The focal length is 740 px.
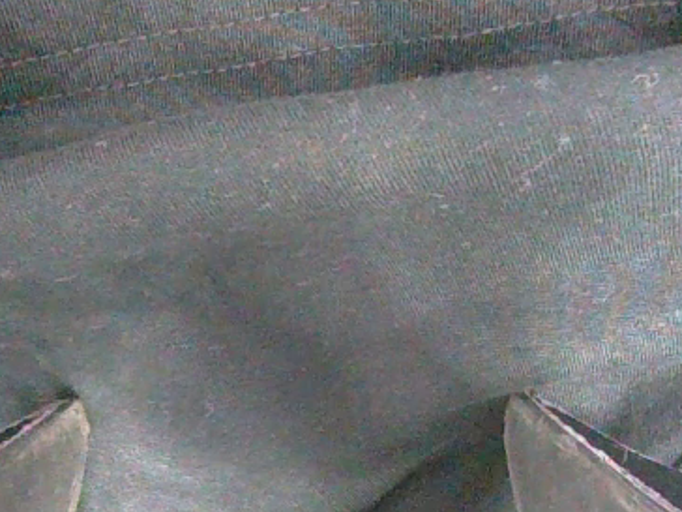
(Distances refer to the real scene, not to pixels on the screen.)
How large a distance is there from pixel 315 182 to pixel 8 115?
2.05 inches

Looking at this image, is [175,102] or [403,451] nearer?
[175,102]

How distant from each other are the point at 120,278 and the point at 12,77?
3.6cm

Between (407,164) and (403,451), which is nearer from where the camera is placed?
(407,164)

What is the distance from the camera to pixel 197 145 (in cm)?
11.5

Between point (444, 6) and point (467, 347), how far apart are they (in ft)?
0.191

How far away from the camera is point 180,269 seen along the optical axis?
12.4cm

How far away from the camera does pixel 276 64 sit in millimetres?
122

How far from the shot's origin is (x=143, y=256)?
12.1 cm

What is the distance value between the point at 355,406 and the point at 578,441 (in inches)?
1.70

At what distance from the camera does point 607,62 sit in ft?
0.385

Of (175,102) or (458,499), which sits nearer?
(175,102)

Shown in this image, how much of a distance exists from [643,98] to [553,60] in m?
0.016

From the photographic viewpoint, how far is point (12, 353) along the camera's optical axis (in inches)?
5.14

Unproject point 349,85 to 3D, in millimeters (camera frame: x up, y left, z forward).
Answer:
(28, -1, 124)

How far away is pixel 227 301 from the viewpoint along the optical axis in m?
0.129

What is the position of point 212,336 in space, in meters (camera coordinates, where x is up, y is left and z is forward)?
(-0.015, 0.023, 0.131)

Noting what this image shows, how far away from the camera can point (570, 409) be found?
0.145 m

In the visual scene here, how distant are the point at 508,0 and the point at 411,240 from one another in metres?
0.040

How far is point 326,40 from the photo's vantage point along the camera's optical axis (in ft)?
0.399

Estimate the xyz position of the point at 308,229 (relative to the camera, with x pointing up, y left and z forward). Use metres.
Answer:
(0.004, 0.006, 0.122)
